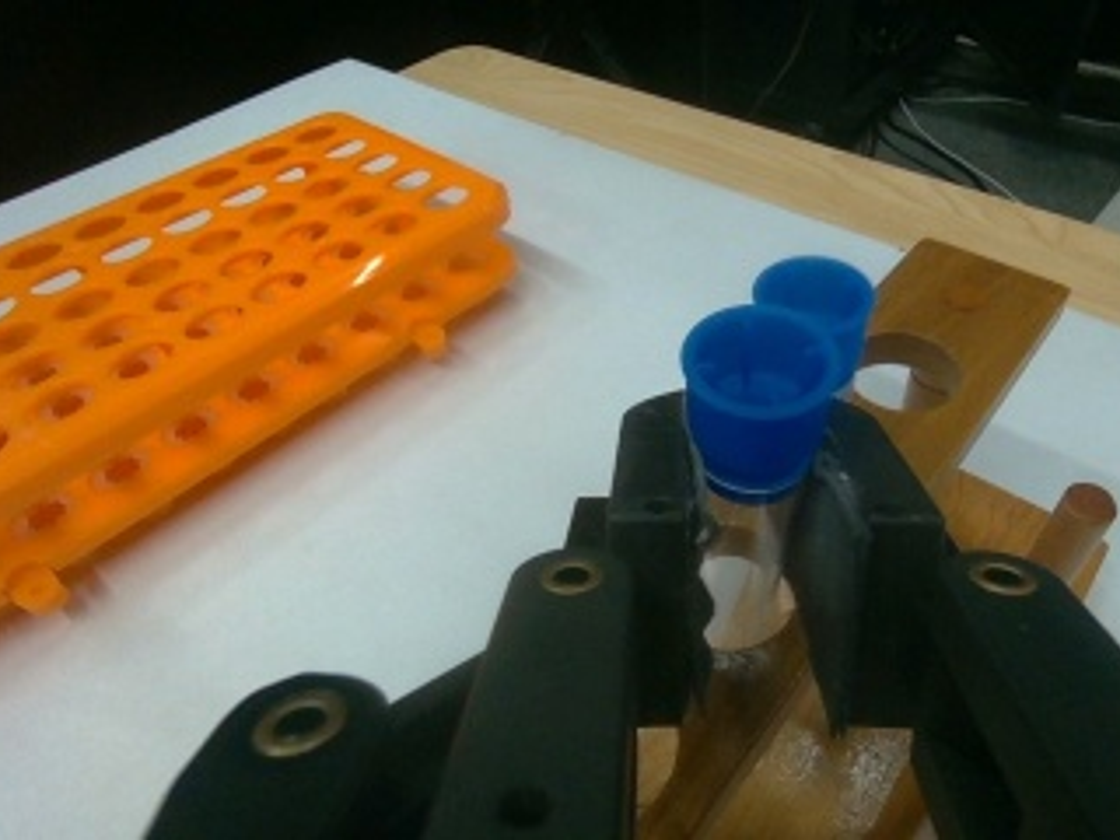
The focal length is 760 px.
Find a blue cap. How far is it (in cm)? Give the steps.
Location: (757, 358)
Edge pixels: (761, 309), (761, 498)
Size in the image = 498 − 309 = 189 px
Real size ≈ 2.0 cm
Distance = focal length × real size ÷ size in the image = 760 × 2.0 ÷ 189 = 8.0 cm
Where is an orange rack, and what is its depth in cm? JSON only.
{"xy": [141, 337], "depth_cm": 23.0}
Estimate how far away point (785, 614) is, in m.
0.095
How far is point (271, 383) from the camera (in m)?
0.252
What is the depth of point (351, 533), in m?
0.236
